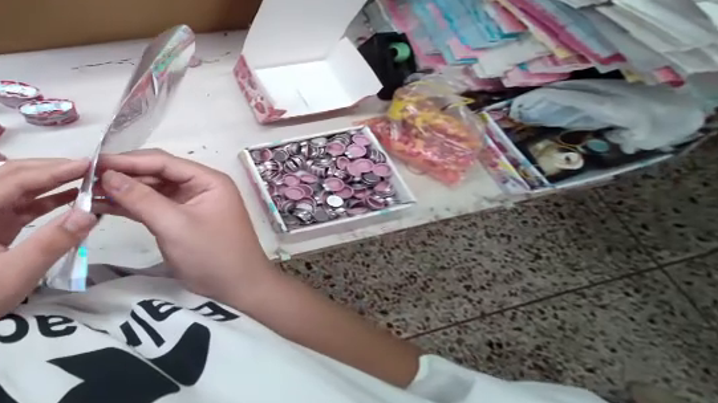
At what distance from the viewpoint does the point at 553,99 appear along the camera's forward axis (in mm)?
870

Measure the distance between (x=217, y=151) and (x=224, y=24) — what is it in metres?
0.33

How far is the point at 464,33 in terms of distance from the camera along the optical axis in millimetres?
784

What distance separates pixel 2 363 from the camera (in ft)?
0.53

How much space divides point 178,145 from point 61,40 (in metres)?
0.33

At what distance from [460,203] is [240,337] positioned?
0.69m

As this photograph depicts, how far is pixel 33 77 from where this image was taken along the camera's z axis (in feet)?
1.80

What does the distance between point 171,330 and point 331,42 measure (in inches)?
27.79

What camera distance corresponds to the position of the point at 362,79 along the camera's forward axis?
0.77 meters

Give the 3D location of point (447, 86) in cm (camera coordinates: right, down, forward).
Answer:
(14.5, -26.0, 82.1)

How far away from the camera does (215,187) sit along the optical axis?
0.25 m

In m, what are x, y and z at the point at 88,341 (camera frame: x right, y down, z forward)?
(-0.122, 0.094, 0.192)

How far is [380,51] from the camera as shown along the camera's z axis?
817 mm

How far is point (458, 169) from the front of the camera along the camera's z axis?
850 mm

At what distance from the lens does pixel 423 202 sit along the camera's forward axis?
83.0cm

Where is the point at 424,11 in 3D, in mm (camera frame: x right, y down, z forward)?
(125, -442, 807)
